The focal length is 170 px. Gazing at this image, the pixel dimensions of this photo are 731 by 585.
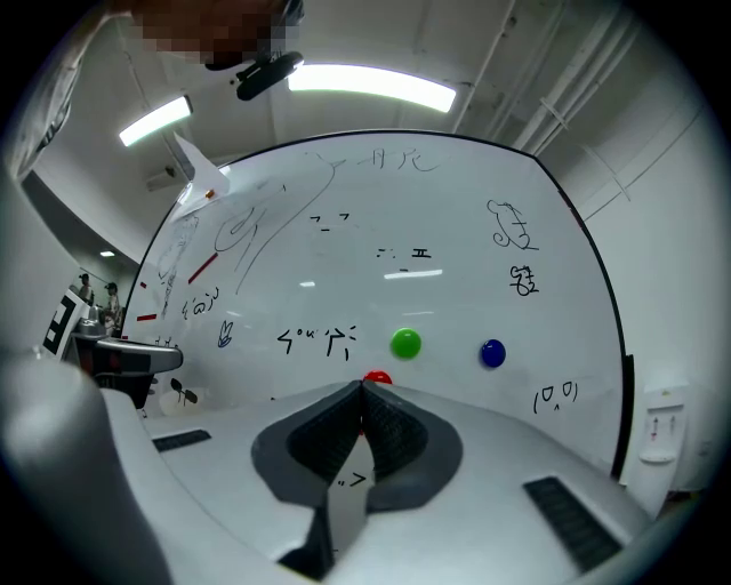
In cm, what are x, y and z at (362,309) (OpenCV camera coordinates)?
(-0.3, 1.7, 18.8)

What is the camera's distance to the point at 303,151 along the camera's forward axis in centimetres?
33.9

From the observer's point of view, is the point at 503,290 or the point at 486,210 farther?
the point at 486,210

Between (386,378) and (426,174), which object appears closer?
(386,378)

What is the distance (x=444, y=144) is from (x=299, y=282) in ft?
1.426

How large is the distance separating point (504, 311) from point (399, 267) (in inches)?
5.35

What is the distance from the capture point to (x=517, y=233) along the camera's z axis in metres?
0.204

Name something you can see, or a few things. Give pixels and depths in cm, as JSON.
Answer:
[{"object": "red magnet", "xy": [378, 375], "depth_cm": 15.9}]

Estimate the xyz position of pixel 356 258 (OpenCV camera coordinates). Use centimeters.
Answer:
(-1.0, -4.3, 21.1)

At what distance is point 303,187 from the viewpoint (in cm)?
27.8

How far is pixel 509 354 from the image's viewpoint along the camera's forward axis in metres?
0.152

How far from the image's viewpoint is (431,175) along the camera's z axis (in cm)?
26.1

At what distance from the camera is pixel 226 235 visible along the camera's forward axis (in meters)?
0.258

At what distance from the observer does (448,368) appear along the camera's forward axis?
6.17 inches

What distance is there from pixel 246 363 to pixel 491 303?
0.984ft

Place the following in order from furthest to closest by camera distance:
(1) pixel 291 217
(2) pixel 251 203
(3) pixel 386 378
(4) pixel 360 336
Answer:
(2) pixel 251 203 > (1) pixel 291 217 > (4) pixel 360 336 > (3) pixel 386 378

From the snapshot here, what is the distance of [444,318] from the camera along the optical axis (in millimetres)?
175

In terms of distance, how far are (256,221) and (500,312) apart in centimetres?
38.8
